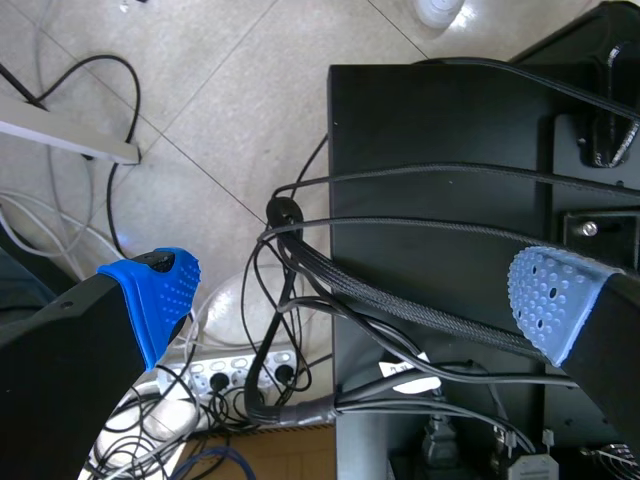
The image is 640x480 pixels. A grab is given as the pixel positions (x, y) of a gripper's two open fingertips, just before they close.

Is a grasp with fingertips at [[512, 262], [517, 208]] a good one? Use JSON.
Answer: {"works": true}

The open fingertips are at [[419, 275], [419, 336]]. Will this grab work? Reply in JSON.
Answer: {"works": false, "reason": "misses"}

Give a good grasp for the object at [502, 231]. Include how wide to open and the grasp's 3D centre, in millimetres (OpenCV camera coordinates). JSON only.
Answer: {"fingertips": [[402, 242], [405, 198]], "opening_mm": 26, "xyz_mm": [49, -16, 236]}

